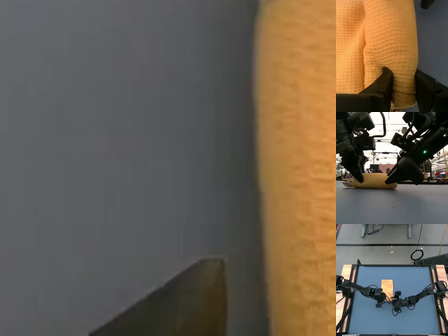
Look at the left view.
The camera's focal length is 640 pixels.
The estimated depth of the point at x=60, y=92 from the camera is 14 cm.
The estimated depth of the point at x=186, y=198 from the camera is 14 cm.
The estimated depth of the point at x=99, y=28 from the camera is 15 cm.
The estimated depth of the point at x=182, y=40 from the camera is 15 cm.
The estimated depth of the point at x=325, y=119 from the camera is 11 cm.
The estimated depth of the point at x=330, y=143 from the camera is 11 cm.
